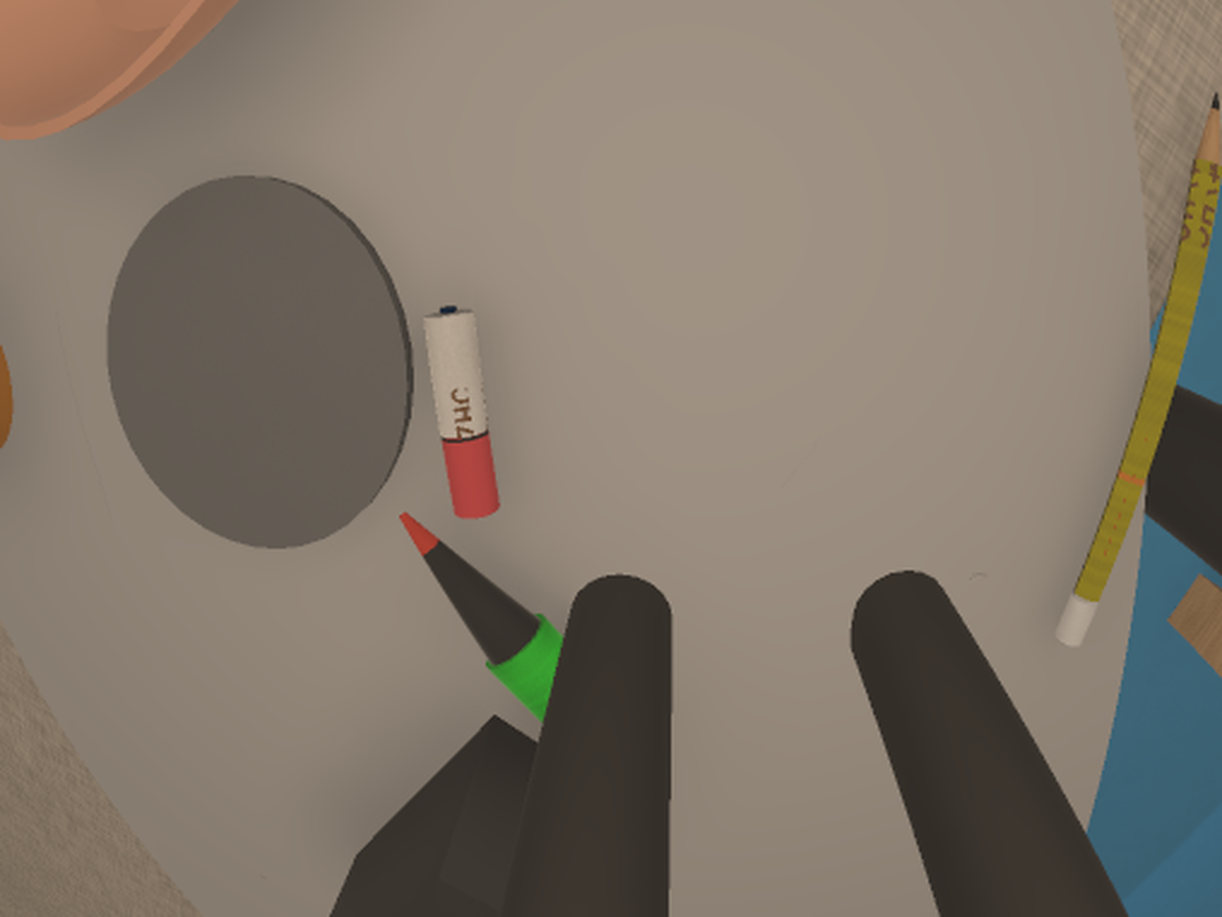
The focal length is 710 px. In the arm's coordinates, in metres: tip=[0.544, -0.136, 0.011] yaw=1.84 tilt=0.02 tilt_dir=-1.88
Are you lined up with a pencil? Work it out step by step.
Pencil: at (1153, 383)
Spot straight below the gripper: (731, 443)
Offset right in the image ≈ 0.099 m
Offset up in the image ≈ 0.018 m
Image right, in the arm's axes = (cos(yaw), sin(yaw)) = (cos(1.84), sin(1.84)) = (-0.266, 0.964)
Image up, in the arm's axes = (-sin(yaw), cos(yaw)) = (-0.964, -0.266)
Move = offset right × image right + offset up × image up = 0.099 × (-0.266, 0.964) + 0.018 × (-0.964, -0.266) = (-0.044, 0.091) m
Target = tip + move = (0.544, -0.136) + (-0.044, 0.091) = (0.500, -0.045) m
Distance to move = √((-0.044)² + 0.091²) = 0.101 m
Lined up (within 0.02 m)? 0.101 ≥ 0.02, so no
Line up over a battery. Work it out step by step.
Battery: at (463, 412)
Spot straight below the gripper: (731, 443)
Offset right in the image ≈ -0.055 m
Offset up in the image ≈ 0.011 m
Image right, in the arm's axes = (cos(yaw), sin(yaw)) = (cos(1.84), sin(1.84)) = (-0.266, 0.964)
Image up, in the arm's axes = (-sin(yaw), cos(yaw)) = (-0.964, -0.266)
Move = offset right × image right + offset up × image up = -0.055 × (-0.266, 0.964) + 0.011 × (-0.964, -0.266) = (0.004, -0.056) m
Target = tip + move = (0.544, -0.136) + (0.004, -0.056) = (0.548, -0.192) m
Distance to move = √(0.004² + (-0.056)²) = 0.056 m
Lined up before moving (within 0.02 m)? 0.056 ≥ 0.02, so no
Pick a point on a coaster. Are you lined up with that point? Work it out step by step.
Coaster: at (260, 362)
Spot straight below the gripper: (731, 443)
Offset right in the image ≈ -0.107 m
Offset up in the image ≈ 0.023 m
Image right, in the arm's axes = (cos(yaw), sin(yaw)) = (cos(1.84), sin(1.84)) = (-0.266, 0.964)
Image up, in the arm's axes = (-sin(yaw), cos(yaw)) = (-0.964, -0.266)
Move = offset right × image right + offset up × image up = -0.107 × (-0.266, 0.964) + 0.023 × (-0.964, -0.266) = (0.006, -0.109) m
Target = tip + move = (0.544, -0.136) + (0.006, -0.109) = (0.550, -0.245) m
Distance to move = √(0.006² + (-0.109)²) = 0.109 m
Lined up (within 0.02 m)? 0.109 ≥ 0.02, so no
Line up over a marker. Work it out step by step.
Marker: at (494, 622)
Spot straight below the gripper: (731, 443)
Offset right in the image ≈ -0.053 m
Offset up in the image ≈ -0.036 m
Image right, in the arm's axes = (cos(yaw), sin(yaw)) = (cos(1.84), sin(1.84)) = (-0.266, 0.964)
Image up, in the arm's axes = (-sin(yaw), cos(yaw)) = (-0.964, -0.266)
Move = offset right × image right + offset up × image up = -0.053 × (-0.266, 0.964) + (-0.036) × (-0.964, -0.266) = (0.049, -0.042) m
Target = tip + move = (0.544, -0.136) + (0.049, -0.042) = (0.593, -0.178) m
Distance to move = √(0.049² + (-0.042)²) = 0.065 m
Lined up before moving (within 0.02 m)? 0.065 ≥ 0.02, so no
